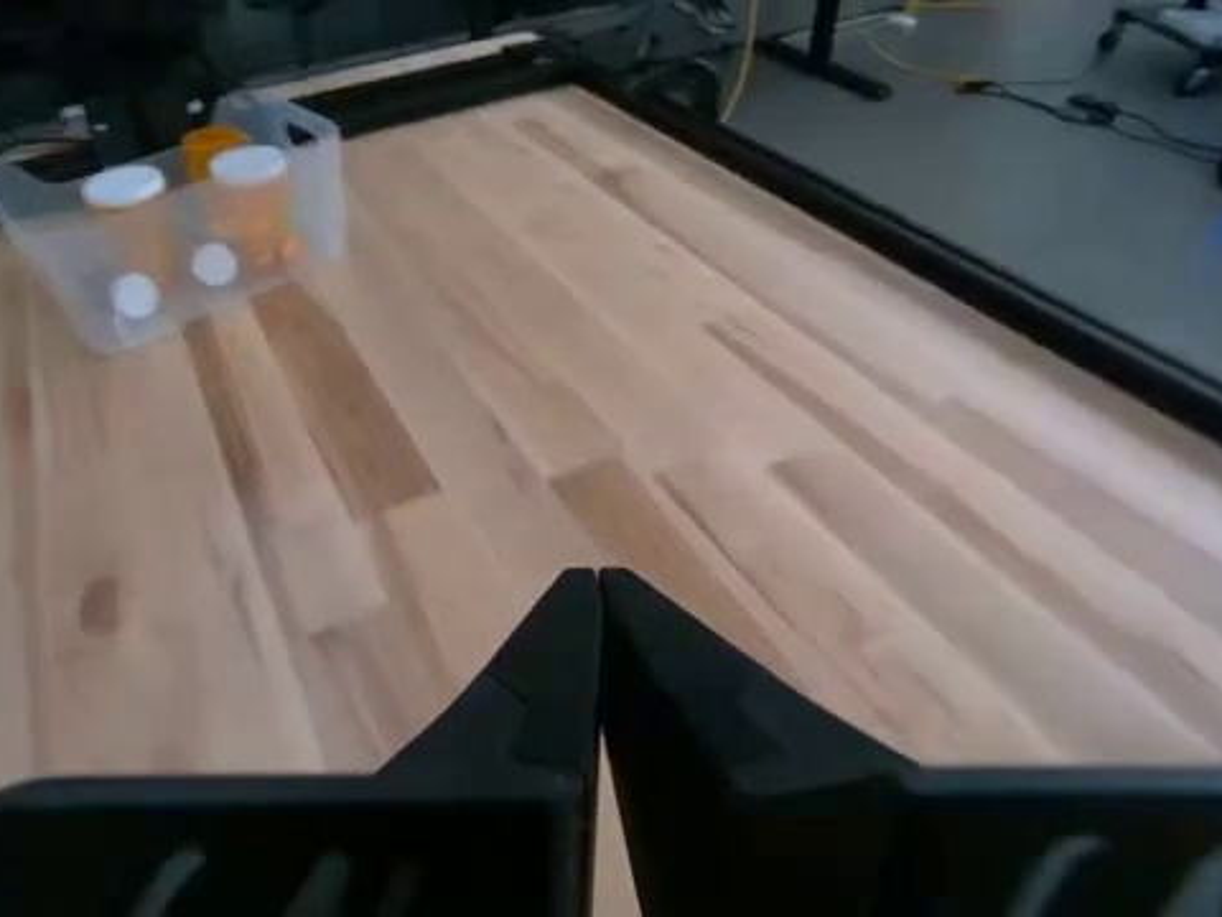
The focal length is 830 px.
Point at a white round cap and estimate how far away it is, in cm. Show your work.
Position in the image: (123, 187)
Edges: (82, 196), (164, 176)
Apparent span = sqrt((164 - 82)^2 + (196 - 176)^2) = 84 px
True span ≈ 4.8 cm
Depth = focal length * true span / apparent span = 830 * 4.8 / 84 = 47.4 cm
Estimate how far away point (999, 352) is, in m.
0.43
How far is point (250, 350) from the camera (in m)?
0.48
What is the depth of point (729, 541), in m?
0.35
